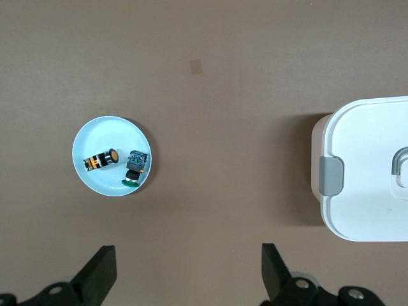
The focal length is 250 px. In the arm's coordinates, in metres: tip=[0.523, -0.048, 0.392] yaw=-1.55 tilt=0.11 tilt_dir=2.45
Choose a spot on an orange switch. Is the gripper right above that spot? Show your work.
Orange switch: pixel (101, 160)
Where the gripper would land: (214, 152)
Offset right in the picture ≈ -0.246 m
Offset up in the picture ≈ -0.008 m
Picture right, in the arm's axes = (cos(yaw), sin(yaw)) = (cos(-1.55), sin(-1.55)) = (0.021, -1.000)
Picture up, in the arm's axes = (-sin(yaw), cos(yaw)) = (1.000, 0.021)
Move = offset right × picture right + offset up × picture up = -0.246 × (0.021, -1.000) + (-0.008) × (1.000, 0.021) = (-0.013, 0.246) m
Goal = tip + move = (0.523, -0.048) + (-0.013, 0.246) = (0.510, 0.198) m
Distance to move = √((-0.013)² + 0.246²) = 0.246 m
Lined up (within 0.02 m)? 0.246 ≥ 0.02, so no
